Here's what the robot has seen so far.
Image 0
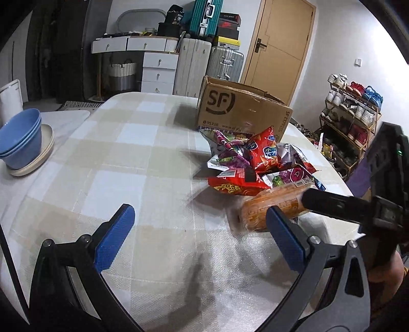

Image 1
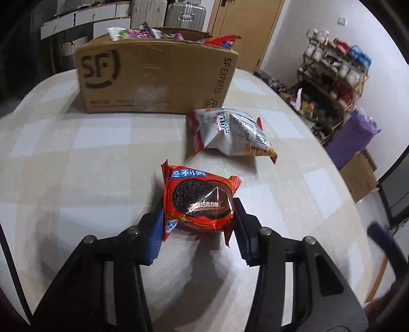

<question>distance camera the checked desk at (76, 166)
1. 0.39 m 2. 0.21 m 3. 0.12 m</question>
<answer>3</answer>
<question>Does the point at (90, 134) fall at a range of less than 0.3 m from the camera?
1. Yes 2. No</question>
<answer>1</answer>
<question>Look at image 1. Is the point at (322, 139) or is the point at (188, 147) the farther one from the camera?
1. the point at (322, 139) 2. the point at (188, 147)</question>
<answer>1</answer>
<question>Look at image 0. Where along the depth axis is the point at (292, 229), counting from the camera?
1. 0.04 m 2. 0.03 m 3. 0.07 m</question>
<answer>3</answer>
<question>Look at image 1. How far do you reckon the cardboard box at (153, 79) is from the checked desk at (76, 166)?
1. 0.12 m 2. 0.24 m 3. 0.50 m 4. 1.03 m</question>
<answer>1</answer>
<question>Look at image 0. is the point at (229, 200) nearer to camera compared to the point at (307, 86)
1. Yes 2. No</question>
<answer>1</answer>
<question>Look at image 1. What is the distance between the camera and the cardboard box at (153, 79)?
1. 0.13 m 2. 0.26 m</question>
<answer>1</answer>
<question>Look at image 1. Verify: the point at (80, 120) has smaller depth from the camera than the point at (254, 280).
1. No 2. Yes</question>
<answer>1</answer>
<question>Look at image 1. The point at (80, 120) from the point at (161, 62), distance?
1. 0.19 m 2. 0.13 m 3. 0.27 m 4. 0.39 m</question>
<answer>2</answer>
